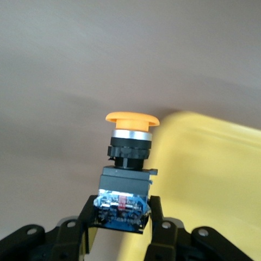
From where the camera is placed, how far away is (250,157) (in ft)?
0.820

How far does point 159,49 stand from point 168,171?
5.70 inches

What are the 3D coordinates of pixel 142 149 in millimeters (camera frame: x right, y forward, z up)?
(8, 141, -13)

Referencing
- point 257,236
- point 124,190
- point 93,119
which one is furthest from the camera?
point 257,236

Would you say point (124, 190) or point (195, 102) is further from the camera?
point (195, 102)

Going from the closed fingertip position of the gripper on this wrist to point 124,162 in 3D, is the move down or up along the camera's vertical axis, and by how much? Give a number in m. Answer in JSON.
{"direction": "up", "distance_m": 0.039}

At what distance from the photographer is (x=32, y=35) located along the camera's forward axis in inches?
9.31

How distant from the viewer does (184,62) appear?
230 millimetres

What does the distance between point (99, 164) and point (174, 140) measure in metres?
0.099

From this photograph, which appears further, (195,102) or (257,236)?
(257,236)

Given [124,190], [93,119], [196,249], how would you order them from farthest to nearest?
[93,119], [124,190], [196,249]

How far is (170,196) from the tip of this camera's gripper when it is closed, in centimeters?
12.4

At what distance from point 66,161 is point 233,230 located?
0.797ft

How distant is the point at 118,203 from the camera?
13.9cm

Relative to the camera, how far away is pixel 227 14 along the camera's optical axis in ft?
0.702

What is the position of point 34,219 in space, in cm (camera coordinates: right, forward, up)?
(-13.5, 29.9, -12.5)

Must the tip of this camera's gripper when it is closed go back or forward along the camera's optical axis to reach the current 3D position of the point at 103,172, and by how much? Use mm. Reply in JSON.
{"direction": "back", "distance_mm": 23}

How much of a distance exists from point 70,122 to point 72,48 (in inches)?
3.34

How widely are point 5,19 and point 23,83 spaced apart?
69 mm

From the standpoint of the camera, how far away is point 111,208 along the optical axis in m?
0.139

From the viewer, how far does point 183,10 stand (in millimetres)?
217

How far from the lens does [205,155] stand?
0.253 meters

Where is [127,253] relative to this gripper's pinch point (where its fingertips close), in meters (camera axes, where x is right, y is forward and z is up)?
(0.000, 0.104, -0.097)

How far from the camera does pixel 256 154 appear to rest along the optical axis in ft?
0.814

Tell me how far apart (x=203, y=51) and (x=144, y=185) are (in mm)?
166

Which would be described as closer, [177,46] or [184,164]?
[177,46]

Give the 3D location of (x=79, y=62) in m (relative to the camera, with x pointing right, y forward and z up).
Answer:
(-0.057, 0.240, 0.077)
